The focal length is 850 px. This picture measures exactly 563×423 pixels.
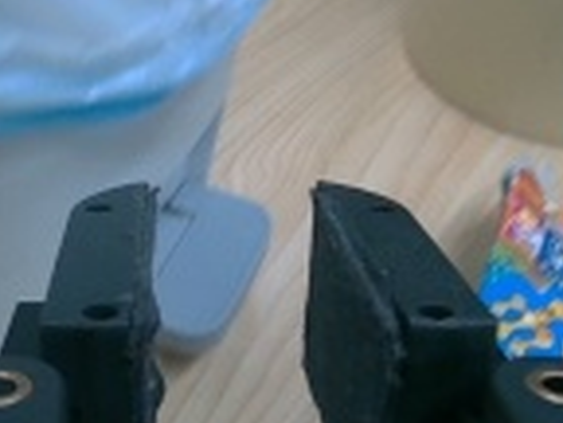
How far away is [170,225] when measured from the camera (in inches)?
11.75

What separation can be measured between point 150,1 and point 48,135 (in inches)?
1.54

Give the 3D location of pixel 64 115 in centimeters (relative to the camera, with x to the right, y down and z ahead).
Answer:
(-4.7, -2.0, 18.0)

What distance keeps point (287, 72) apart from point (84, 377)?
1.180 feet

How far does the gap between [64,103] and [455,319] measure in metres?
0.116

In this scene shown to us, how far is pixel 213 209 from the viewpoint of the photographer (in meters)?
0.308

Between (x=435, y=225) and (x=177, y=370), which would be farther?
(x=435, y=225)

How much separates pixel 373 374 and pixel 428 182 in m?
0.306

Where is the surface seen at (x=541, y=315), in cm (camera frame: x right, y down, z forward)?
(8.8, 3.6, 30.2)

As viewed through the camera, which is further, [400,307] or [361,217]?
[361,217]

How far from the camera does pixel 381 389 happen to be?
0.283 feet

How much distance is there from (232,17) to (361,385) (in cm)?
13.0

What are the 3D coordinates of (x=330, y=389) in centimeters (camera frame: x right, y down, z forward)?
(0.6, 2.3, 10.8)

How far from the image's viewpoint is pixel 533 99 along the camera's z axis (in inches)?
16.17

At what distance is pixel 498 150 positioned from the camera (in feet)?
1.363

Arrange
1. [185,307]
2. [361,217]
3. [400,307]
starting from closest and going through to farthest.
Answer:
[400,307] → [361,217] → [185,307]

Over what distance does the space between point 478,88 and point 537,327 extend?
15.6 centimetres

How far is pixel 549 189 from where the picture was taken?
401 mm

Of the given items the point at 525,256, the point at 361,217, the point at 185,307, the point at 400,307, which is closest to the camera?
the point at 400,307

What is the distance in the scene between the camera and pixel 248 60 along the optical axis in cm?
43.2

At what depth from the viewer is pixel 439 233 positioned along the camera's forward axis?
0.366 meters

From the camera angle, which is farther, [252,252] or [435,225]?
[435,225]

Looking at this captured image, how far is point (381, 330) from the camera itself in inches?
3.40
